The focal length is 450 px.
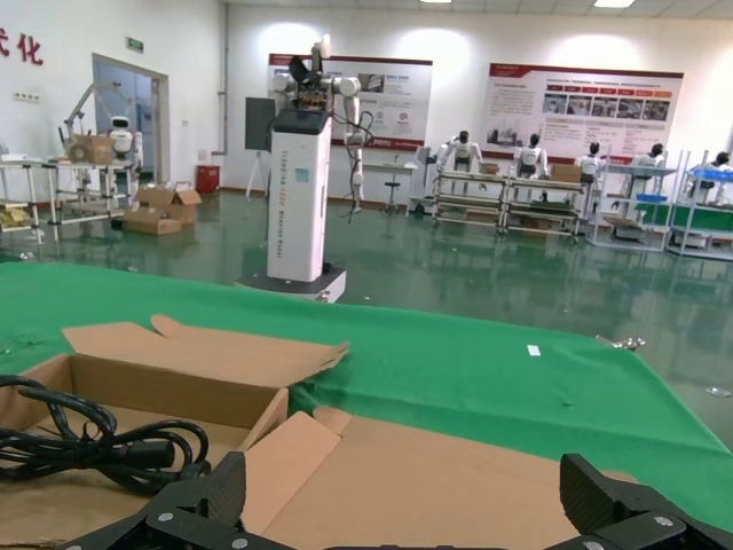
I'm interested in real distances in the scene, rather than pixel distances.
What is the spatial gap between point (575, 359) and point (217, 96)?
24.009 feet

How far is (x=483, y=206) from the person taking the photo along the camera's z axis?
6.079 metres

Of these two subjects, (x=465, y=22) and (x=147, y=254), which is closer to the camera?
(x=147, y=254)

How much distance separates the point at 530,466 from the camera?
42.5 cm

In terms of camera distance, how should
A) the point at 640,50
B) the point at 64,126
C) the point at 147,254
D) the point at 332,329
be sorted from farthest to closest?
the point at 640,50
the point at 64,126
the point at 147,254
the point at 332,329

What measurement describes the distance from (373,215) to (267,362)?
5.851 meters

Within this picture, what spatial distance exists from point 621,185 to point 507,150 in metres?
1.529

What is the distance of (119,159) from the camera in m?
4.718

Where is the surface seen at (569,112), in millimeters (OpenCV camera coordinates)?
(2724, -2237, 6043)

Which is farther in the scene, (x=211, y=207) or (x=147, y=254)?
(x=211, y=207)

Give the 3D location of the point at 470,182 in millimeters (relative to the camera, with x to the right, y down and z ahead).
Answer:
(1366, -1283, 6062)

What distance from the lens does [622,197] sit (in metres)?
5.594

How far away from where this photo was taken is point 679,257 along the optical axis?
524.8 centimetres

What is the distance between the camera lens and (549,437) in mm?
485

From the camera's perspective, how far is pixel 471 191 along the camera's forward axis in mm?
6126

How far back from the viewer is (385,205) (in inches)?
263.28

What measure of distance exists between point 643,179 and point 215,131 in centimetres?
609.4
